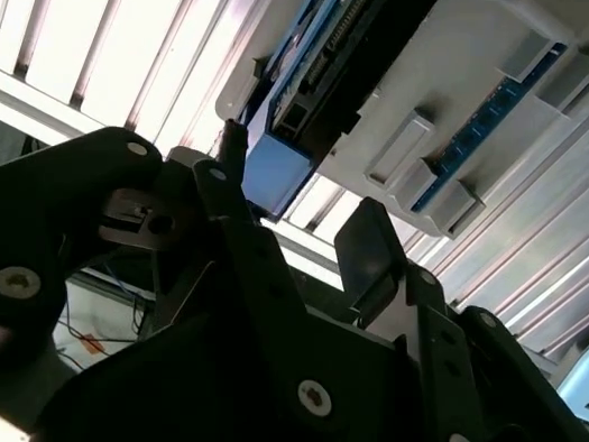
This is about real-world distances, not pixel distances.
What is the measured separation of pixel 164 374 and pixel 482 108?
0.30 meters

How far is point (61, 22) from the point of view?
273 mm

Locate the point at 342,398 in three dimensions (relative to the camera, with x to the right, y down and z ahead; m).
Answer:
(0.007, 0.027, 0.067)

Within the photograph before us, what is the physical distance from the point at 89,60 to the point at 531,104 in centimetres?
30.1

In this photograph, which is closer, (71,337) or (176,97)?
(176,97)

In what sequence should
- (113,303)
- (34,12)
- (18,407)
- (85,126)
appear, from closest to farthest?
(18,407)
(34,12)
(85,126)
(113,303)

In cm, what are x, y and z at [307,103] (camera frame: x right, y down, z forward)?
(0.5, -4.0, 15.3)

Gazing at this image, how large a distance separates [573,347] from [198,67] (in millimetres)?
411

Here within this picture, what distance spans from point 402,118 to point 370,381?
0.26m

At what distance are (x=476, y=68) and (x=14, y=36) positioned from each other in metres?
0.30

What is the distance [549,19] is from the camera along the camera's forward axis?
0.15 metres

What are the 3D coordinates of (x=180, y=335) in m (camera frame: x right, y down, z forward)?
(-0.019, 0.019, 0.072)

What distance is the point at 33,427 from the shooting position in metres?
0.06

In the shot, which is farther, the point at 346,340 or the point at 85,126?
the point at 85,126

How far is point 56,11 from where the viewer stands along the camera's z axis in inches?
10.60

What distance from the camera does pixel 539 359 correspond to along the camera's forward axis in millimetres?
456

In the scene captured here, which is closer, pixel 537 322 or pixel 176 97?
pixel 176 97

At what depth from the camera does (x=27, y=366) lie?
0.06 meters

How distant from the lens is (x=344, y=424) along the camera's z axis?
0.207 ft

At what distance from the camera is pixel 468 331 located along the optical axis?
113mm

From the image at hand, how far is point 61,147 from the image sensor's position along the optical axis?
0.298 ft

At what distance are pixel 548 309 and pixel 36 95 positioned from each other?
0.46 meters

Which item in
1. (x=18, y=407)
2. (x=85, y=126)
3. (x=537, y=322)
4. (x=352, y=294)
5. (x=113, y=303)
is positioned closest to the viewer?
(x=18, y=407)
